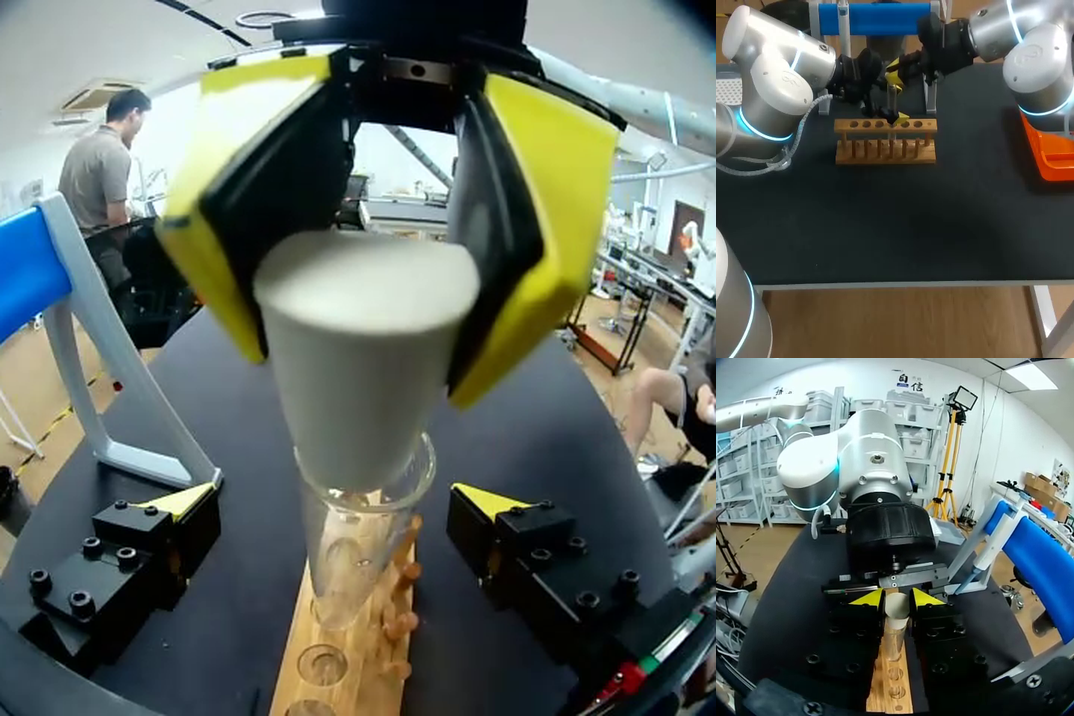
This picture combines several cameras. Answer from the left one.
Query: Measured from the camera, is the spot at (105,274) farther than the spot at (369,149)?
Result: No.
Query: I'd like the distance from the camera to the spot at (300,642). [cm] Leave out the unit.
Result: 13.9
Query: Is the spot at (227,592) more in the foreground than the spot at (209,391)?
Result: Yes.
Query: Estimate depth: the spot at (515,474). [cm] Leave out the unit.
Result: 27.6
Query: For the log: distance between the spot at (369,149) and the spot at (209,391)? [cm] Leave out the unit.
Result: 486.2
Query: How far is the spot at (300,642) to the spot at (227,592)? [cm] Leave out the unit.
Result: 7.1
Query: The spot at (124,272) — depth? [cm] Leave out the unit.
Result: 99.7
